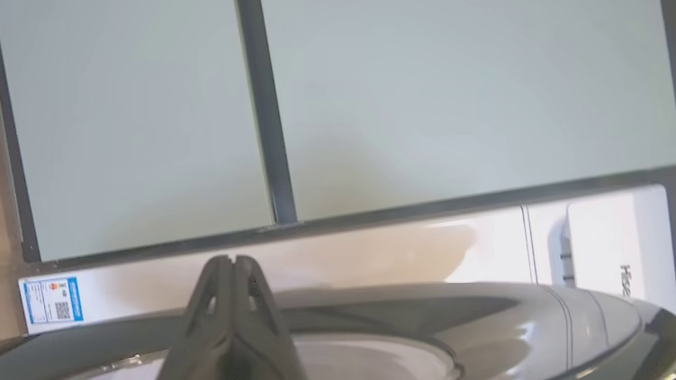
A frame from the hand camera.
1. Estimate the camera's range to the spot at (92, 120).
0.575 meters
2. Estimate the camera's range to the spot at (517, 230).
0.479 meters
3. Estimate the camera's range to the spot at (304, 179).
0.521 meters
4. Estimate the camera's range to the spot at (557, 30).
0.474 meters
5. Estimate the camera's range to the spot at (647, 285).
0.460 meters
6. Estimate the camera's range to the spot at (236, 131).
0.536 meters
